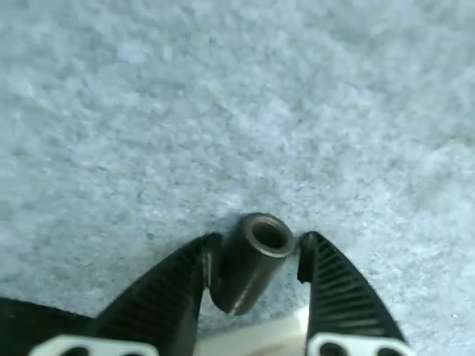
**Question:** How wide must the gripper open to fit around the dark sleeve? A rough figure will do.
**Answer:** 2 centimetres

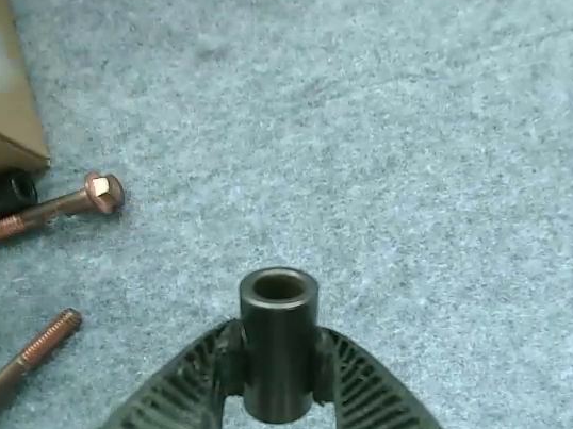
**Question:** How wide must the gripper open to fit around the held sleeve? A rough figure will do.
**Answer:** 2 centimetres

